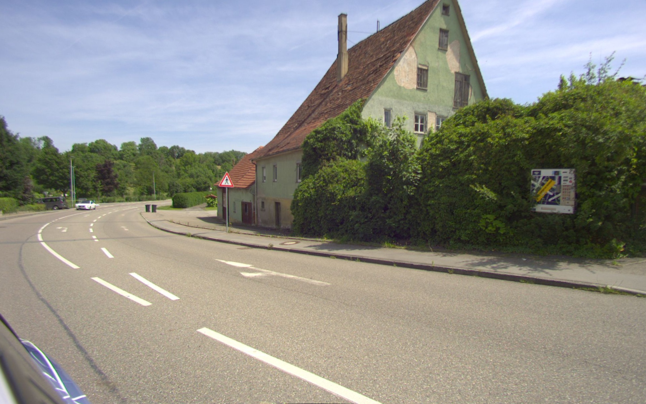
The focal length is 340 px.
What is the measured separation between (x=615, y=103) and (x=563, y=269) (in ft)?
14.9

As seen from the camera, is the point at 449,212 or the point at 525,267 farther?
the point at 449,212

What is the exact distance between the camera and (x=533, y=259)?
24.6ft

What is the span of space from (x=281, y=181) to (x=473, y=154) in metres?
13.8

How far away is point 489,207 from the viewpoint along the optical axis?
885 cm

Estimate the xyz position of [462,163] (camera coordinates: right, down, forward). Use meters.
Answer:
(4.15, -1.04, 9.65)

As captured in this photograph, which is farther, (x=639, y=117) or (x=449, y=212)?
(x=449, y=212)

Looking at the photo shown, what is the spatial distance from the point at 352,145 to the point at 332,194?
3.71 meters

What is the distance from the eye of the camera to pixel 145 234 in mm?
19580

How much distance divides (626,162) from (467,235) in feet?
11.9

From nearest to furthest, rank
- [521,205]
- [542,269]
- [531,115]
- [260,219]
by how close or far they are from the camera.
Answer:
[542,269]
[521,205]
[531,115]
[260,219]

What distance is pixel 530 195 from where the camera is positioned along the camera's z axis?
8.53m

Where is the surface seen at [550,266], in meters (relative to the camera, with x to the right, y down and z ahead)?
(4.76, 1.30, 6.88)

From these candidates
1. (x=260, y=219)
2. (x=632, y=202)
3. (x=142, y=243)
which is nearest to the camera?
(x=632, y=202)

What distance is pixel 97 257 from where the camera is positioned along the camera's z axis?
1035 cm

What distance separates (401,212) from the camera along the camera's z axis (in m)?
10.8

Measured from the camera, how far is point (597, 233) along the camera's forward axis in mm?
7523

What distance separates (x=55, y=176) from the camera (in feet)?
258

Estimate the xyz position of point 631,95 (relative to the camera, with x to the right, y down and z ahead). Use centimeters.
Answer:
(648, -212, 693)

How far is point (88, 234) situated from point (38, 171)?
8077cm

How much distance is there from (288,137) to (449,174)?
14688 mm

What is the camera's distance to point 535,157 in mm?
8507

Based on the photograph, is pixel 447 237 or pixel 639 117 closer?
pixel 639 117
